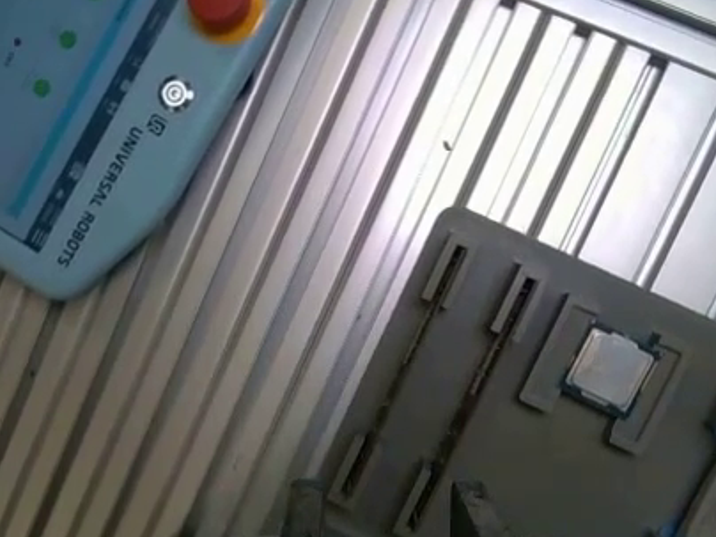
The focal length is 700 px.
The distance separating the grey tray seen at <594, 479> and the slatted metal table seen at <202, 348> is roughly 21.1 centimeters.
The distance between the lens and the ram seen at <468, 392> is 34.8 centimeters.
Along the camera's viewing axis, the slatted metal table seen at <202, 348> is 36.9 centimeters out.
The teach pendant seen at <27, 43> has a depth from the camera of 34.6 centimeters.
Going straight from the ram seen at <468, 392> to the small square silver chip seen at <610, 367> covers 6.8 centimeters.
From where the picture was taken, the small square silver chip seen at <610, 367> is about 33.5 centimeters away.
